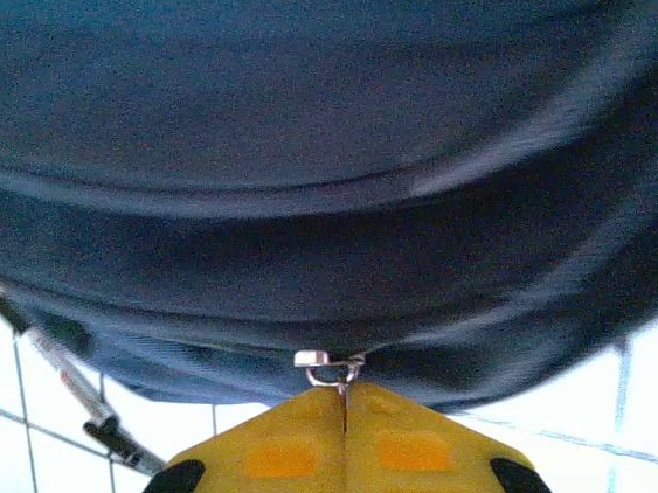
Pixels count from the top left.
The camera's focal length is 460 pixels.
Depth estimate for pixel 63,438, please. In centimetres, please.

35.3

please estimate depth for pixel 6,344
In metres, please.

0.367

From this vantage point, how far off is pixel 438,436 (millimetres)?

70

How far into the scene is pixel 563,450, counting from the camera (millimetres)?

183

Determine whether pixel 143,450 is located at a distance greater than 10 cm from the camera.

Yep.

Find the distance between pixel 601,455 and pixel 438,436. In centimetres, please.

14.9

